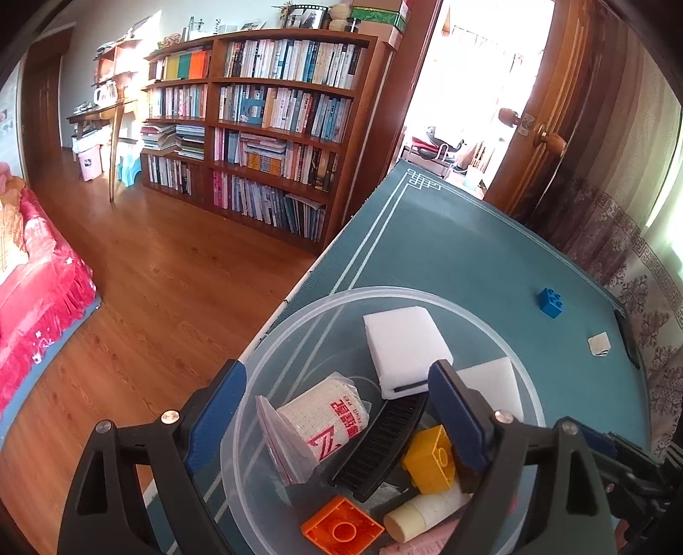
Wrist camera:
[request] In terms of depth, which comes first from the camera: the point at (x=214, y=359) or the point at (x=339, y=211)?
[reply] the point at (x=214, y=359)
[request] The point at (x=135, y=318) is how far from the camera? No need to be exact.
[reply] about 33 in
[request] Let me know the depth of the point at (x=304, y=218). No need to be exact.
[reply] about 51 in
